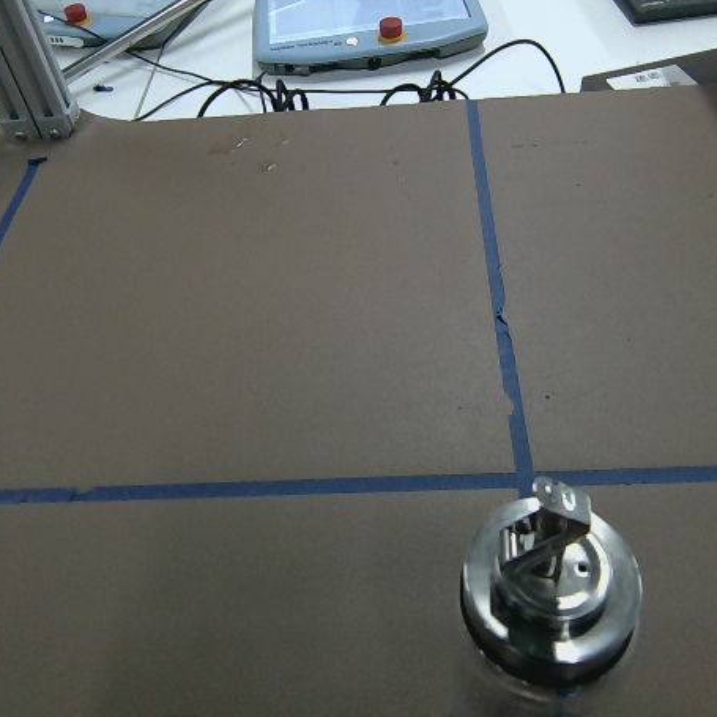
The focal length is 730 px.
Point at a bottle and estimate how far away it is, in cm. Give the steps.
Location: (552, 582)
Edges: (479, 651), (621, 534)
Size in pixels = √((621 − 479)² + (651 − 534)²) = 184 px
Actual size ≈ 5.5 cm
Distance = focal length × actual size ÷ size in pixels = 730 × 5.5 ÷ 184 = 21.8 cm
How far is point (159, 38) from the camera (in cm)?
99.3
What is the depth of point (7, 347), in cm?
51.7
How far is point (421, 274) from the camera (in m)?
0.532
